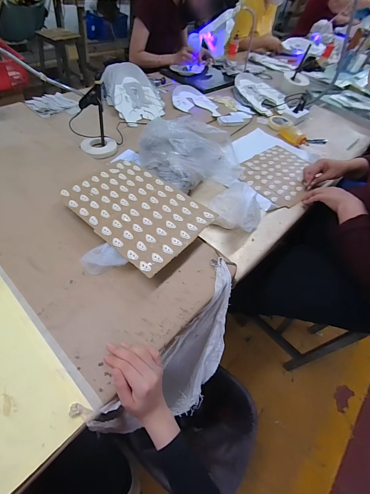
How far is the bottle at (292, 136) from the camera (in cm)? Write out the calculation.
Endpoints: (279, 127), (304, 143)
True size ~ 12.0 cm
Size in the image = sqrt((304 - 279)**2 + (143 - 127)**2) = 30 px
Focal length ~ 250 px
Distance = focal length * true size / size in the image = 250 * 12.0 / 30 = 100.0 cm
